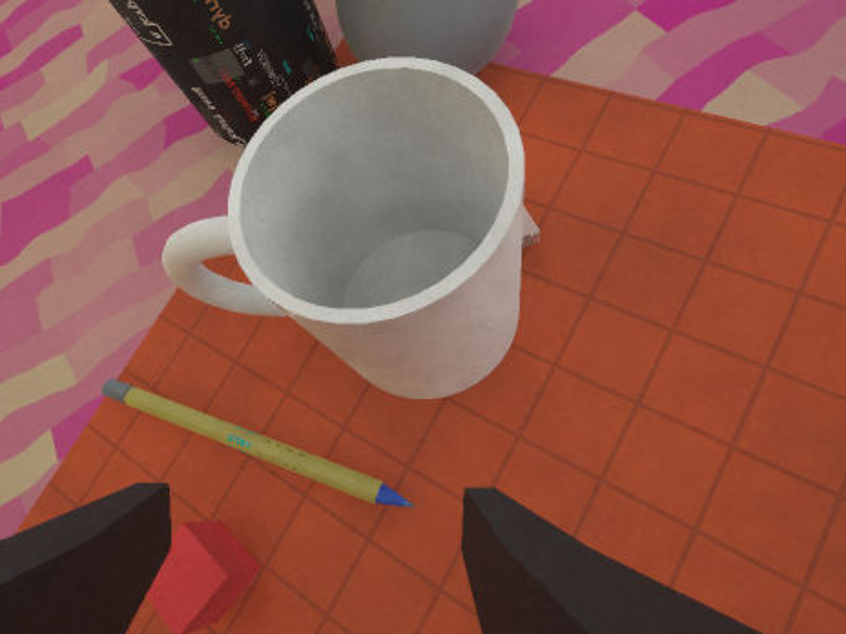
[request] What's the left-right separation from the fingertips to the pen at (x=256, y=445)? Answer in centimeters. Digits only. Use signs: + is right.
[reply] -2.7
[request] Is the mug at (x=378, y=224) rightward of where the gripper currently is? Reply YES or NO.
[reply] YES
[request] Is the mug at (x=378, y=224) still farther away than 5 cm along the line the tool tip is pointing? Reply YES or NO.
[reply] YES
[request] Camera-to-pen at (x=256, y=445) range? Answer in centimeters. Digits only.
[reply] 17.3
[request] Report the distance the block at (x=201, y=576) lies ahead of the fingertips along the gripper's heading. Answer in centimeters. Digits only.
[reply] 3.6
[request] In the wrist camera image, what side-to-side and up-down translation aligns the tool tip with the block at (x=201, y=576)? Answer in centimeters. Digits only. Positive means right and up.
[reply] (-3.8, -3.8)
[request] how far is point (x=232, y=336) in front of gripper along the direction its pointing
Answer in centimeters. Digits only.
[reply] 9.4
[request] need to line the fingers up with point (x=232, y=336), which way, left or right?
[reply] left
